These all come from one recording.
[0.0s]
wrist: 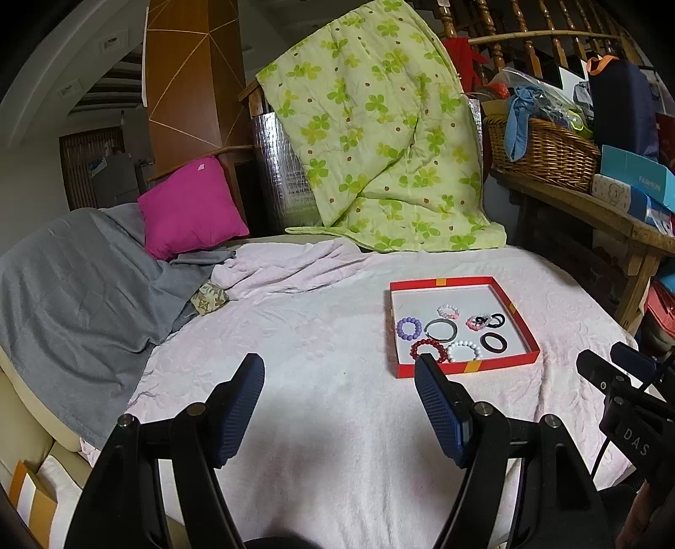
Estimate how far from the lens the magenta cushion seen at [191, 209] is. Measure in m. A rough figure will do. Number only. 0.77
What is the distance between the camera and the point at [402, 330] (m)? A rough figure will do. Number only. 0.49
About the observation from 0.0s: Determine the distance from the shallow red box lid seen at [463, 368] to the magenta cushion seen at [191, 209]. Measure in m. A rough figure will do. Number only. 0.92
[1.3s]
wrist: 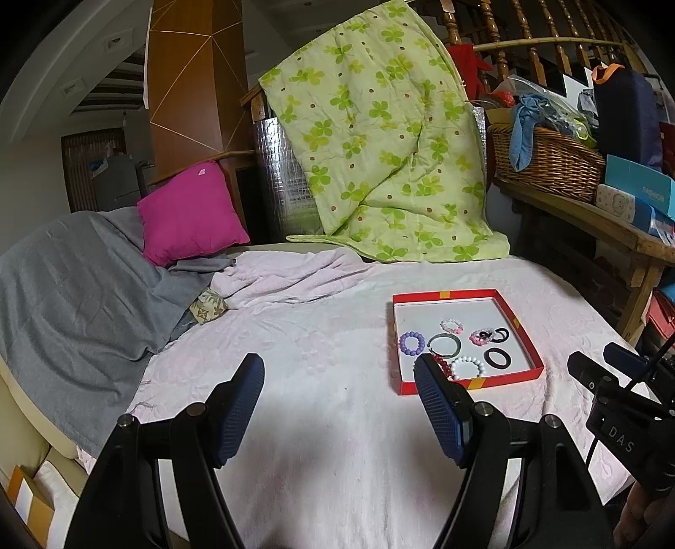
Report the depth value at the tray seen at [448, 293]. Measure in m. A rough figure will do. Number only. 0.58
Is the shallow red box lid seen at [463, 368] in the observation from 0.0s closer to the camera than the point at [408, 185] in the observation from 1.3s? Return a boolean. true
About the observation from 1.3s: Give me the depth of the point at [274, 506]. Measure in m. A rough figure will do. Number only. 0.24
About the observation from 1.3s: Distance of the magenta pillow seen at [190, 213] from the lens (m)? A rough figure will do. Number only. 0.77
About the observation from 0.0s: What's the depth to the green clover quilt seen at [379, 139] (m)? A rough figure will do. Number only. 0.89
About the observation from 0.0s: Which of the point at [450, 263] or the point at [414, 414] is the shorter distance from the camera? point at [414, 414]
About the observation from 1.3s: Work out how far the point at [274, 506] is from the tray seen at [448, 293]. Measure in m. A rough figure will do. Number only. 0.55
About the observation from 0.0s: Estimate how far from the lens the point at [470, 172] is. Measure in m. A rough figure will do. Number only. 0.92
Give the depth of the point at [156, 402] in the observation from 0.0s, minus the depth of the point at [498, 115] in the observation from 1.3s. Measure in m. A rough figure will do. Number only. -0.24
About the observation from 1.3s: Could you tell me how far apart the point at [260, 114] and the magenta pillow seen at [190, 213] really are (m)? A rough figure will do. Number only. 0.60
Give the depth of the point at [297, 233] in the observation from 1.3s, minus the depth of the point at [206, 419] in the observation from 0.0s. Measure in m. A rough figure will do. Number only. 1.12
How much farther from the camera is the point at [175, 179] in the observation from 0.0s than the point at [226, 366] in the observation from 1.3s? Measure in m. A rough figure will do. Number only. 0.29
